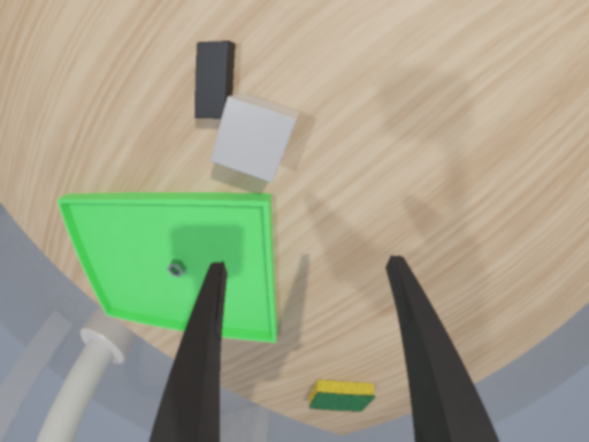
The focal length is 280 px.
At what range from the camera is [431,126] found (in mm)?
186

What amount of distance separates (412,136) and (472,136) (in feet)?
0.179

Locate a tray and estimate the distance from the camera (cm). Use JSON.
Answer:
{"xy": [185, 234], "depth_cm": 24.3}

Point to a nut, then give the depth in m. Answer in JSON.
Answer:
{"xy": [175, 269], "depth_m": 0.263}

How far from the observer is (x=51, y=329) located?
56.07 inches

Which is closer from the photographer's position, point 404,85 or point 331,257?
point 404,85

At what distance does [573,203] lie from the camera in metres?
0.200

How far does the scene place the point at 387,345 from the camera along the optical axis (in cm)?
31.1

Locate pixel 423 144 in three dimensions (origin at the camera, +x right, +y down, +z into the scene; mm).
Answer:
(100, -59, 194)

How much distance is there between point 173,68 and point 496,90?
25.6cm

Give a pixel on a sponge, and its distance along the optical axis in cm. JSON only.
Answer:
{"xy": [341, 396], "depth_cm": 33.2}

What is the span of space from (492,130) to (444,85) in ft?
0.195

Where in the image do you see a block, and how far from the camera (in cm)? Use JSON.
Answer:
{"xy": [253, 136], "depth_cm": 15.9}

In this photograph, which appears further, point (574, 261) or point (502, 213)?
point (574, 261)

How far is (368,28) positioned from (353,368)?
1.262ft

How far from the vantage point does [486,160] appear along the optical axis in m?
0.194

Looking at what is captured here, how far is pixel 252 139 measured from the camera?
0.524 ft

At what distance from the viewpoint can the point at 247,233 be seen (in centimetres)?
23.8

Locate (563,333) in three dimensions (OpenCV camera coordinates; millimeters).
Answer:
(2242, 936, 1399)

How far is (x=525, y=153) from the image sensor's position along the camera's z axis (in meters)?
0.186

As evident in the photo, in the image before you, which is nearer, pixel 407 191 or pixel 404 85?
pixel 404 85
